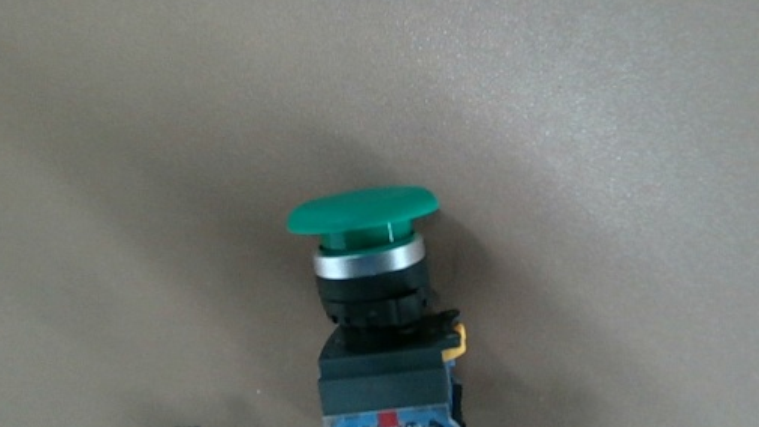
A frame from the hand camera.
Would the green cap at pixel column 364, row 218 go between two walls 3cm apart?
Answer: Yes
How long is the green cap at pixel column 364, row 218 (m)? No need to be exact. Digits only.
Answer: 0.04
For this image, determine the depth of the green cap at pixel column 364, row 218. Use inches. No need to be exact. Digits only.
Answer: 5
